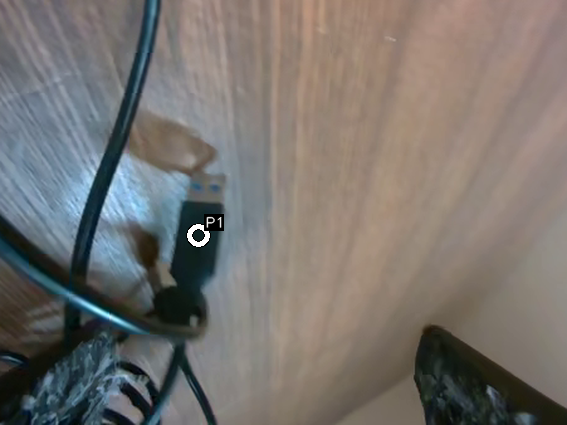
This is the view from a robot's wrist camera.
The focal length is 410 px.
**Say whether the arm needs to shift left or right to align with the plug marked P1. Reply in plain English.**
That's left.

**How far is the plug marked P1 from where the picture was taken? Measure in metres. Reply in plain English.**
Roughly 0.160 m.

